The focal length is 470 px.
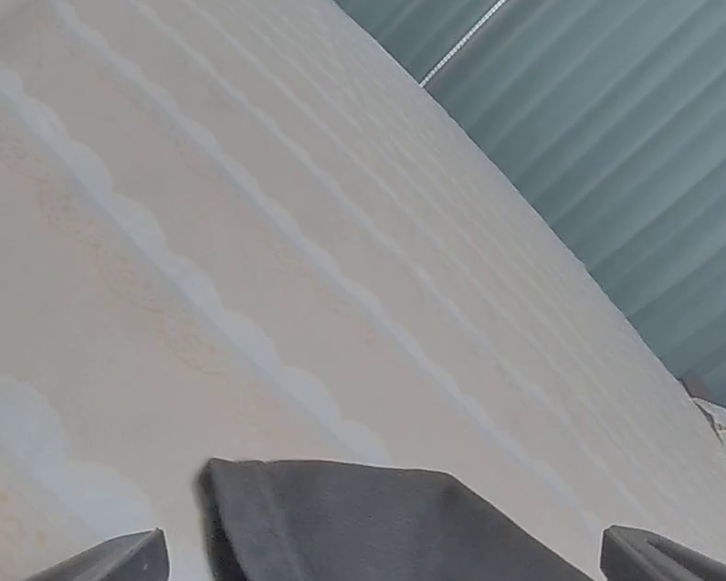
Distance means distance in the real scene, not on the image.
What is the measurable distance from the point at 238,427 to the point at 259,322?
1.77 inches

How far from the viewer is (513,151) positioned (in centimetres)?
134.3

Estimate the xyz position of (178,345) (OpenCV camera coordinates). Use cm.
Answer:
(-5.4, 1.6, 13.4)

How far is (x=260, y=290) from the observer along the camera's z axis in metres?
0.18

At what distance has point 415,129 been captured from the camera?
0.64m

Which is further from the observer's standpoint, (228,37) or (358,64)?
(358,64)

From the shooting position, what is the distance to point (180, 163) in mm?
192

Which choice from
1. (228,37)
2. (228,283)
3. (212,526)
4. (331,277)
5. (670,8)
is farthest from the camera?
(670,8)

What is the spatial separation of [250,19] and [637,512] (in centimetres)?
55.6

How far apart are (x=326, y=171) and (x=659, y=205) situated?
1.33m

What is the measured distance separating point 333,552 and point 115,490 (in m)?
0.06

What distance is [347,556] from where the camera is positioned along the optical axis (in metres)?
0.12

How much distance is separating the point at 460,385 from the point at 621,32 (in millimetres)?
1355

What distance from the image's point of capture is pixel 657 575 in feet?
0.22

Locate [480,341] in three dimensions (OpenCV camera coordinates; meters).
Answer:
(0.075, 0.032, 0.296)

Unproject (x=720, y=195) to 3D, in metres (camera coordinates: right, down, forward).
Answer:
(1.065, -0.294, 1.185)

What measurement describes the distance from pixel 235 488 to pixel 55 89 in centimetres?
16.6

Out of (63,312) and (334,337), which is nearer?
(63,312)

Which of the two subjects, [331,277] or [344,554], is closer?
[344,554]

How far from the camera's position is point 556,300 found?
1.863 feet

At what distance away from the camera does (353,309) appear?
0.21 m

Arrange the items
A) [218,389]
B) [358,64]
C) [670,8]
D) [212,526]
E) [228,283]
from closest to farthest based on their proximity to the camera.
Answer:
[212,526], [218,389], [228,283], [358,64], [670,8]

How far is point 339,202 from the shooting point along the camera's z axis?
28.1 centimetres
